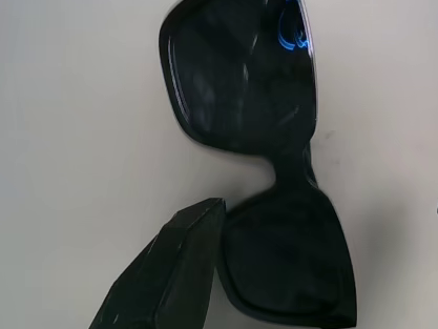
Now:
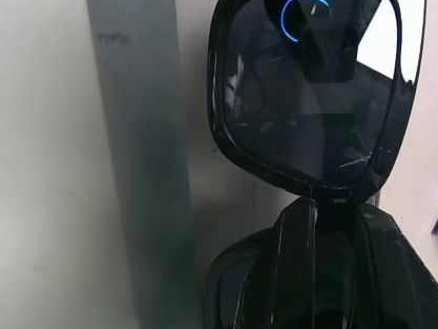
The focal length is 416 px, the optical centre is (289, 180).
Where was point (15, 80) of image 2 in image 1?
[409, 51]
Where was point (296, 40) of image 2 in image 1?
moved
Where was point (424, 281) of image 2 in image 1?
on the gripper
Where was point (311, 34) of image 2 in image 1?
moved
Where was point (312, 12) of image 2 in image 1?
moved
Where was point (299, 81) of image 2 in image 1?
moved
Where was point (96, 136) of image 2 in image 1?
out of view
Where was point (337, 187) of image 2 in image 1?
moved
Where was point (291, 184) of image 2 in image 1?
moved
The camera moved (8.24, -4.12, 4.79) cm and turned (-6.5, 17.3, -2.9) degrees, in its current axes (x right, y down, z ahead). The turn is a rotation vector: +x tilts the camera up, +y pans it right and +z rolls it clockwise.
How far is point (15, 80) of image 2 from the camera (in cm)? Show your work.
Match in image 1: (409, 51)
Lens distortion: small
Without the rotation = (409, 51) rotated by (6.5, -17.3, 2.9) degrees = (290, 7)
Disparity in x = 290 - 15 = 275 px
Pixels from centre = 290 - 289 = 1 px
Depth = (focal length × move right - pixels from centre × move ahead) / disparity = (416 × 8.24 - 1 × 4.79) / 275 = (3427.84 - 4.79) / 275 = 3423.05 / 275 = 12.4 cm
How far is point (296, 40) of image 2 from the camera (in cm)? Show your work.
Match in image 1: it moved, so can't triangulate
Depth by eye ≈ 10.6 cm
